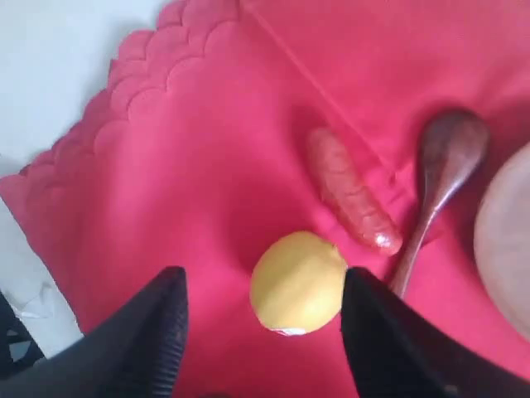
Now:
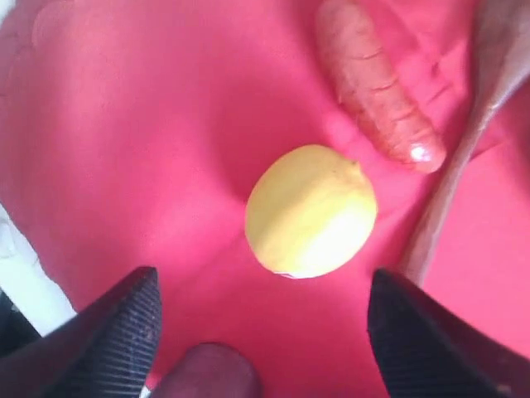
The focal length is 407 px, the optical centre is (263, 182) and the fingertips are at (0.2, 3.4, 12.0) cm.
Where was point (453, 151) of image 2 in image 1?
[408, 240]
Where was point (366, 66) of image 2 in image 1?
[341, 178]
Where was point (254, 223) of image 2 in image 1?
[257, 289]
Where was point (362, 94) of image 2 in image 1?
[338, 197]
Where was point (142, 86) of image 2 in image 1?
[174, 182]
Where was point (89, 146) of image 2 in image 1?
[128, 226]
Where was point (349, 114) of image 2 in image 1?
[330, 208]
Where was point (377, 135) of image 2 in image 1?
[350, 226]
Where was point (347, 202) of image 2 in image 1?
[327, 275]
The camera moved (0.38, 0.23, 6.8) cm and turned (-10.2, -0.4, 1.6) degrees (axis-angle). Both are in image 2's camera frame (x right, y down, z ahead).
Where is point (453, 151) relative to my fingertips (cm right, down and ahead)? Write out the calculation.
Same point in image 1: (408, 240)
Lens distortion: small
With the camera's turn undone = (408, 240) rotated by (10.2, 0.4, -1.6) degrees = (411, 163)
Shift in x = 411 − 453 = -42 px
Pixels from centre = 411 − 263 = 148 px
Depth = (focal length × move right − pixels from centre × move ahead) ÷ shift = (407 × 0.38 − 148 × 6.8) ÷ (-42) = (154.66 − 1006.4) ÷ (-42) = -851.74 ÷ (-42) = 20.3 cm
Right of the camera = (x − centre x) × depth ÷ focal length = (453 − 263) × 20.3 ÷ 407 = 9.5 cm
Down from the camera = (y − centre y) × depth ÷ focal length = (151 − 182) × 20.3 ÷ 407 = -1.5 cm
Offset = (right, down, depth) − fingertips = (9.5, -1.5, 20.3) − (0.2, 3.4, 12.0) = (9.3, -4.9, 8.3) cm
Between the fingers? no
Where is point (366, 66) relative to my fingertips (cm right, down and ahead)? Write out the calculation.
Same point in image 1: (341, 178)
Lens distortion: small
With the camera's turn undone = (341, 178) rotated by (10.2, 0.4, -1.6) degrees = (344, 102)
Shift in y = 102 − 66 = 36 px
Pixels from centre = 102 − 182 = -80 px
Depth = (focal length × move down − pixels from centre × move ahead) ÷ shift = (407 × 0.23 − (-80) × 6.8) ÷ 36 = (93.61 − (-544)) ÷ 36 = 637.61 ÷ 36 = 17.7 cm
Right of the camera = (x − centre x) × depth ÷ focal length = (366 − 263) × 17.7 ÷ 407 = 4.5 cm
Down from the camera = (y − centre y) × depth ÷ focal length = (66 − 182) × 17.7 ÷ 407 = -5.0 cm
Offset = (right, down, depth) − fingertips = (4.5, -5.0, 17.7) − (0.2, 3.4, 12.0) = (4.3, -8.4, 5.7) cm
Between the fingers? no
